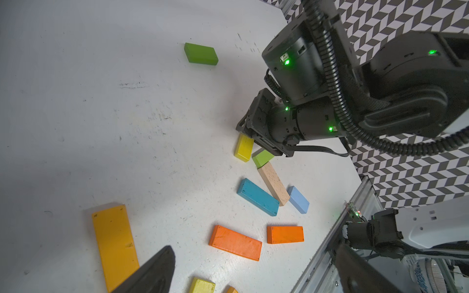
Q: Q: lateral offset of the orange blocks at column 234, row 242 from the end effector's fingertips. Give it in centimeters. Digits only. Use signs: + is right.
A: -2.0
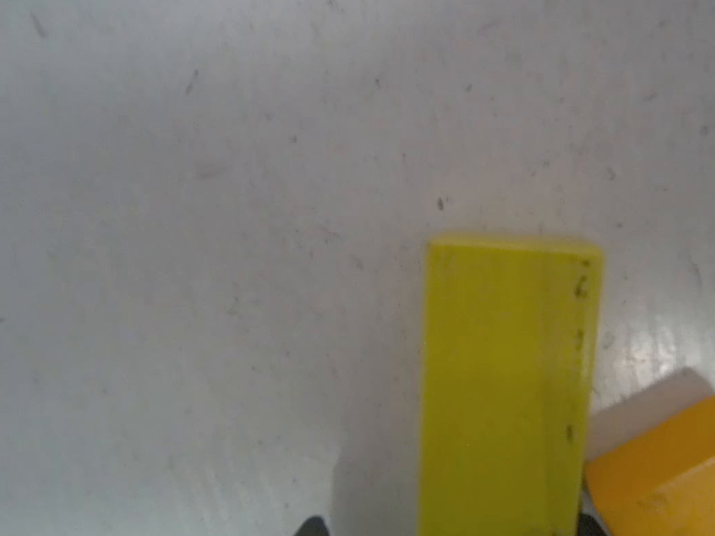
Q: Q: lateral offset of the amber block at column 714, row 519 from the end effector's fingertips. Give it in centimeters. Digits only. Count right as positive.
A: 4.4
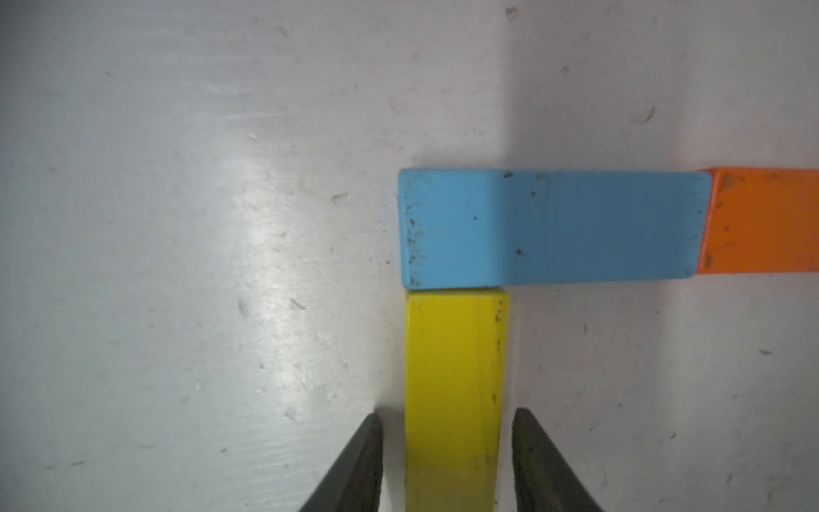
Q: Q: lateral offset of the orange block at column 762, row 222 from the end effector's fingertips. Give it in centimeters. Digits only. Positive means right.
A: 9.2
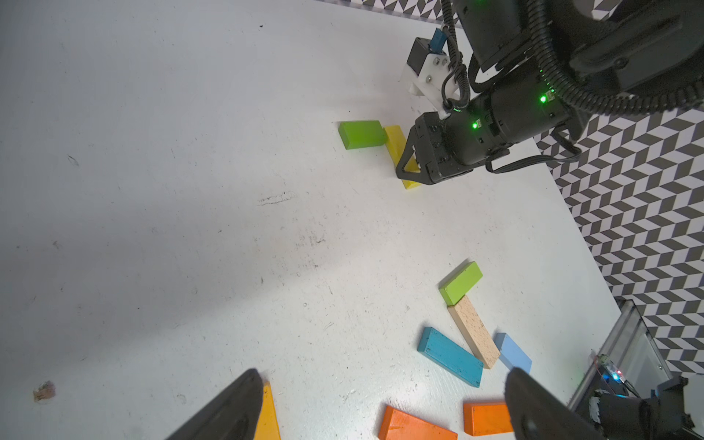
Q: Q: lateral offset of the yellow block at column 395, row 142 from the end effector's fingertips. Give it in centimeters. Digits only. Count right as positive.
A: 3.6
